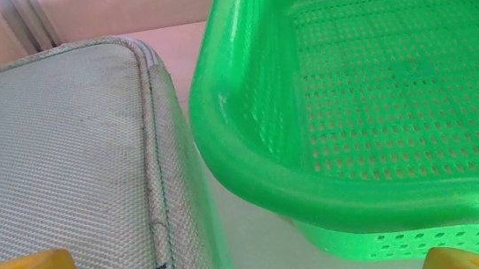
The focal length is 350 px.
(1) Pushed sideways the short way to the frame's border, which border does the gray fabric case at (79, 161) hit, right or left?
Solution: Left
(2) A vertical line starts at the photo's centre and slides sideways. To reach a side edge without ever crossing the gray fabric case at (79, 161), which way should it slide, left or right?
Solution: Right
